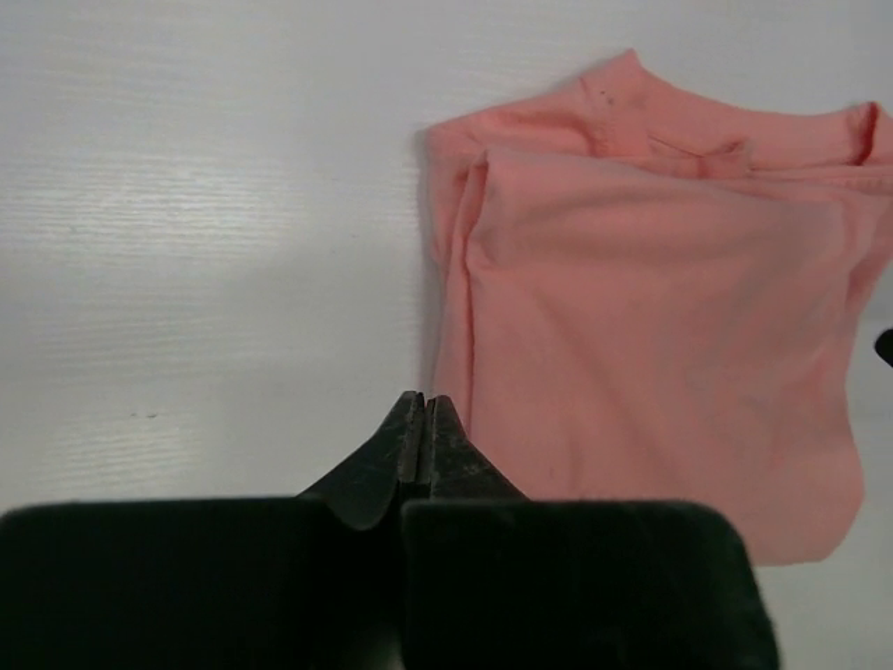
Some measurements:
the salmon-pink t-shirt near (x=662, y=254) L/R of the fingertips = Right
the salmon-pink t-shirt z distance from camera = 242mm
